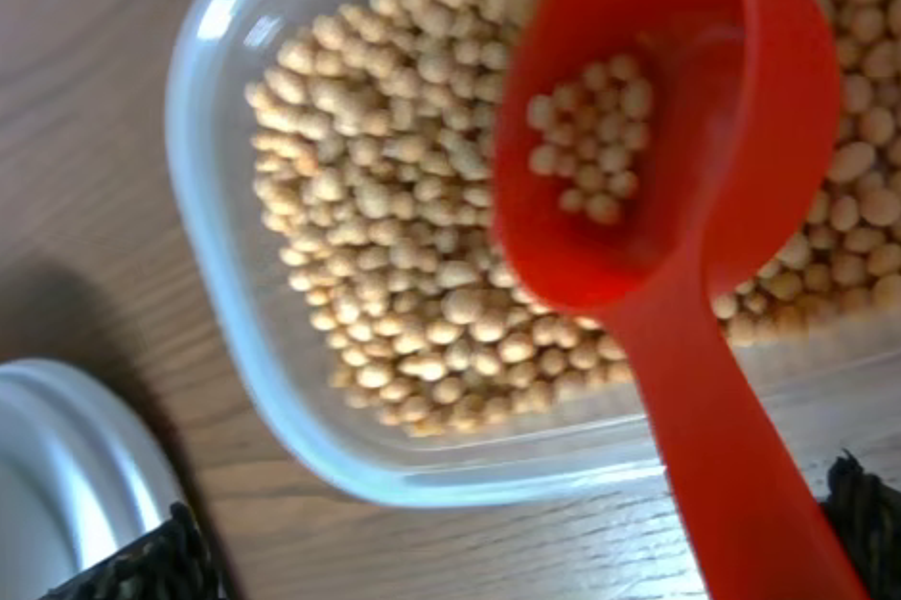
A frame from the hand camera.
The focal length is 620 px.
The forward distance from the fingertips along the gripper's pointing direction to the bowl near (888, 374) is one centimetre.
Measured left/right from the fingertips, the bowl near (888, 374) sits six centimetres right.
